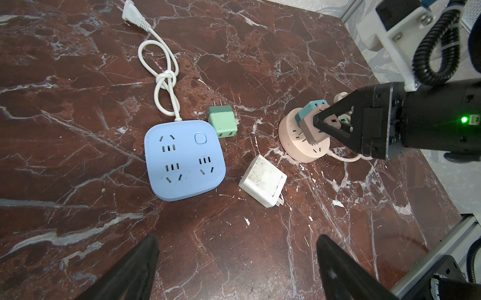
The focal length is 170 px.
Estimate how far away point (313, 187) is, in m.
0.316
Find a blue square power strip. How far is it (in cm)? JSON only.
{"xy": [182, 160], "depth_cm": 22.2}
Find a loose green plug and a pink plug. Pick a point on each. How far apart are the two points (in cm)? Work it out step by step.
Loose green plug: at (223, 122), depth ≈ 27.1 cm
Pink plug: at (308, 130), depth ≈ 26.3 cm
Difference in the image plane ≈ 13.3 cm
Depth difference = 27.1 − 26.3 = 0.8 cm
Distance = √(difference in the image plane² + depth difference²) = √(13.3² + 0.8²) = 13.3 cm
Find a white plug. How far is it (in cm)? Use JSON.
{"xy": [262, 182], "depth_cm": 25.0}
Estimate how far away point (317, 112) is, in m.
0.253
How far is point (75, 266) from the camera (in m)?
0.177
